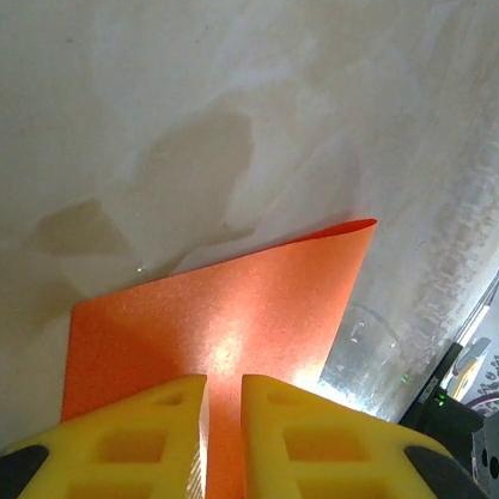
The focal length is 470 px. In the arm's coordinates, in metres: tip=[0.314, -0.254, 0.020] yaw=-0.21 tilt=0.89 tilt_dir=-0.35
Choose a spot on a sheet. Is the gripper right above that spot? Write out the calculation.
Sheet: at (229, 306)
Where the gripper would land: (198, 378)
Error right in the image ≈ 0.009 m
Error up in the image ≈ 0.015 m
Image right, in the arm's axes = (cos(yaw), sin(yaw)) = (cos(-0.21), sin(-0.21)) = (0.978, -0.208)
Image up, in the arm's axes = (-sin(yaw), cos(yaw)) = (0.208, 0.978)
Move = error right × image right + error up × image up = 0.009 × (0.978, -0.208) + 0.015 × (0.208, 0.978) = (0.012, 0.013) m
New position = tip + move = (0.314, -0.254) + (0.012, 0.013) = (0.326, -0.241) m
Length of the move = √(0.012² + 0.013²) = 0.018 m
Lined up (within 0.02 m)? 0.018 < 0.02, so yes
